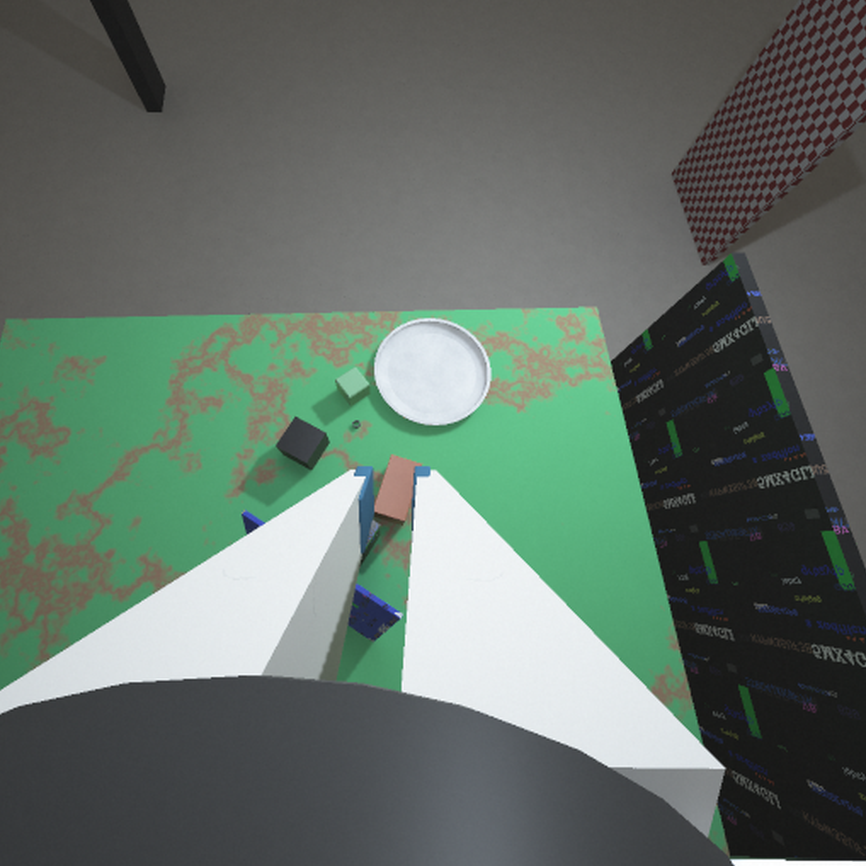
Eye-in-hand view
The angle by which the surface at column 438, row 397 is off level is 0 deg.
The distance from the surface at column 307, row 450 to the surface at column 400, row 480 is 0.115 meters.
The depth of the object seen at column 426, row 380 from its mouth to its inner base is 0.009 meters.
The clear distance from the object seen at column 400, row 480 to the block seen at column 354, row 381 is 0.093 meters.
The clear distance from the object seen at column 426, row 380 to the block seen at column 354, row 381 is 0.011 meters.
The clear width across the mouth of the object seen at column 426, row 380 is 0.150 meters.
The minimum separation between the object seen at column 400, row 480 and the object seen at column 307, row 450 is 0.082 meters.
